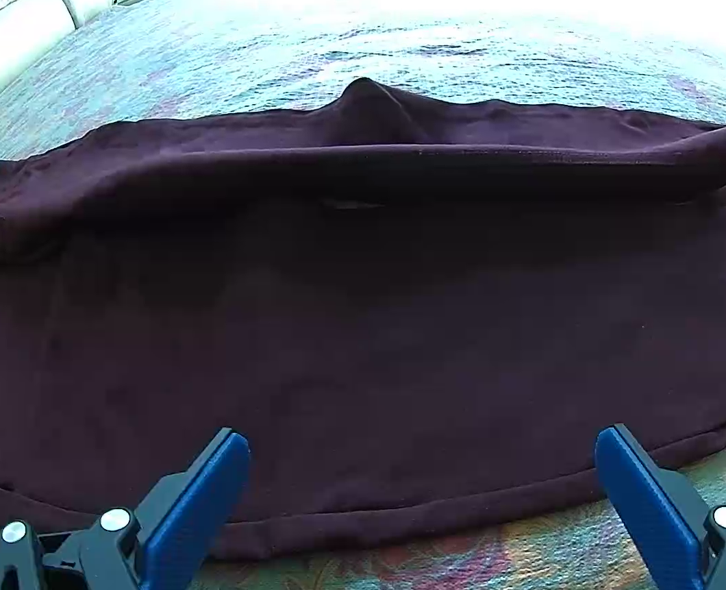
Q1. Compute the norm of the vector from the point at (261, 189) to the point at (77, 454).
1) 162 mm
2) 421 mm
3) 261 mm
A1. 1

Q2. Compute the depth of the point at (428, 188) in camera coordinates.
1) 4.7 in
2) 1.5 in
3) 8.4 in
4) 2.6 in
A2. 3

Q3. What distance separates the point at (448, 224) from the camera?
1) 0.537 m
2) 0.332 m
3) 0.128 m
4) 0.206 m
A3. 4

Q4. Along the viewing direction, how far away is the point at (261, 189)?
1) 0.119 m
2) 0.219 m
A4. 2

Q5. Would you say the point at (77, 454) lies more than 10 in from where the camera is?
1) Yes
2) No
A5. 2

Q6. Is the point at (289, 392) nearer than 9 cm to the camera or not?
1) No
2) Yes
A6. 1

